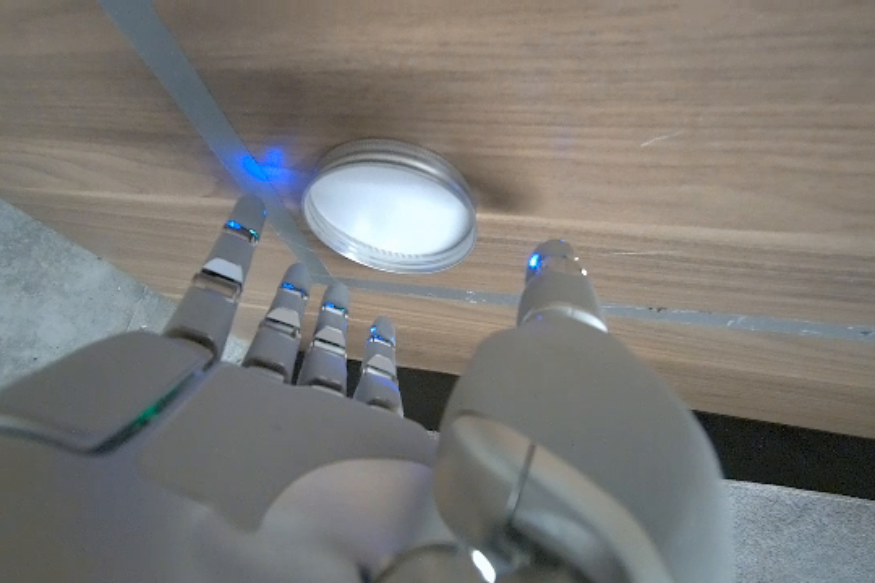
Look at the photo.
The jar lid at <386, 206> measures 8cm across.
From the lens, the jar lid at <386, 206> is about 17cm away.
